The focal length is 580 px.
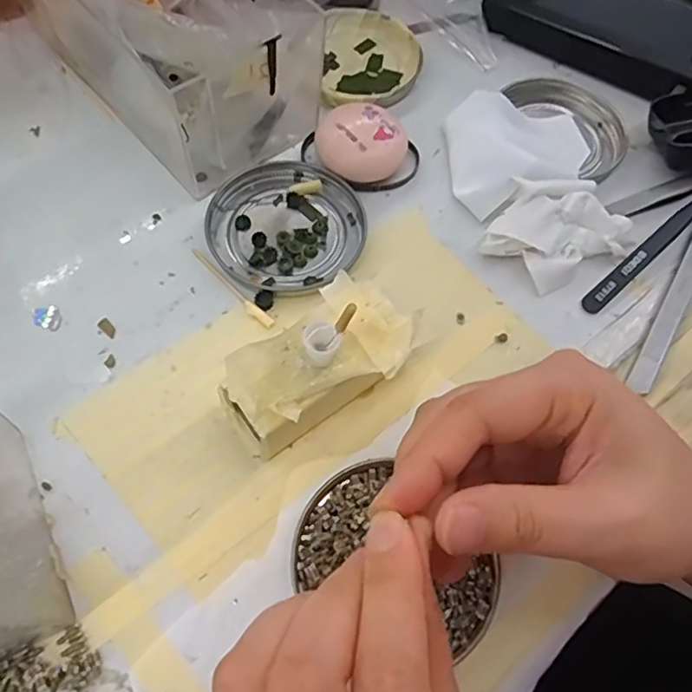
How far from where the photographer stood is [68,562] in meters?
0.228

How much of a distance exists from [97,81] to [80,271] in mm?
129

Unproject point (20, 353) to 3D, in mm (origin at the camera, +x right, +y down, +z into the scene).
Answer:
(-147, 3, 265)

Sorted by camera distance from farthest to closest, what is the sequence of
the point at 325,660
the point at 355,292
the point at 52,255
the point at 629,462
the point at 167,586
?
the point at 52,255 → the point at 355,292 → the point at 167,586 → the point at 629,462 → the point at 325,660

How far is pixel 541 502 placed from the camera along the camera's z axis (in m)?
0.172

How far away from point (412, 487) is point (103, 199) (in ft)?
0.766

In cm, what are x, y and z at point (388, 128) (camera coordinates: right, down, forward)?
(2.2, -11.5, 31.0)

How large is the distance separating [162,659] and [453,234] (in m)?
0.235

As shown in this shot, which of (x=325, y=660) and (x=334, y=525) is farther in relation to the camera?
(x=334, y=525)

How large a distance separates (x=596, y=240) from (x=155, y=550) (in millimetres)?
256

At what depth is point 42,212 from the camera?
0.304 meters

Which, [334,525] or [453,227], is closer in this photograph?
[334,525]

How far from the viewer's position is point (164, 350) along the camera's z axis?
0.271 metres

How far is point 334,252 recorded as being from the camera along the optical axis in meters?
0.299

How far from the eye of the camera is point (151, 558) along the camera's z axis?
231 millimetres

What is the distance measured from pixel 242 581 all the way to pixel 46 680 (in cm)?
7.4

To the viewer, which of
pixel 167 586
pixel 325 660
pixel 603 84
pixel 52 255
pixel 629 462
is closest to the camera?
pixel 325 660

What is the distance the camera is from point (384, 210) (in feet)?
1.042

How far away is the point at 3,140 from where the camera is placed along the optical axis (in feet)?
1.068

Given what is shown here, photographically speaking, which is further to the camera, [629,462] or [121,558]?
[121,558]

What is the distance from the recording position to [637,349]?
0.931 feet

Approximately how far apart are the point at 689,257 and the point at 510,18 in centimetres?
18.6

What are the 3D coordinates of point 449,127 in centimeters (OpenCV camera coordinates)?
(6.0, -12.7, 34.0)
